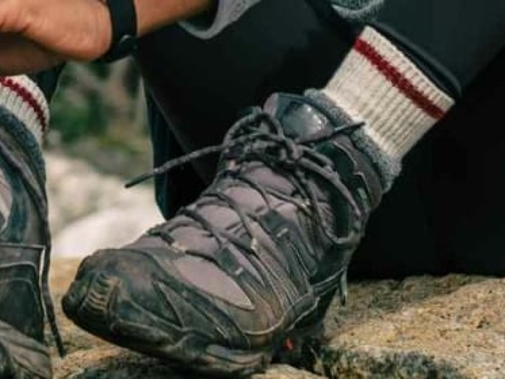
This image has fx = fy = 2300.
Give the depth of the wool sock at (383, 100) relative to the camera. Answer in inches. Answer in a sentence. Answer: The wool sock at (383, 100) appears at a camera distance of 74.9 in.
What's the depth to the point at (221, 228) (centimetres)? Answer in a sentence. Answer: In camera coordinates, the point at (221, 228) has a depth of 183.2 cm.
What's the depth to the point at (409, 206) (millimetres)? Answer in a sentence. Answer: The distance from the camera to the point at (409, 206) is 2233 mm.
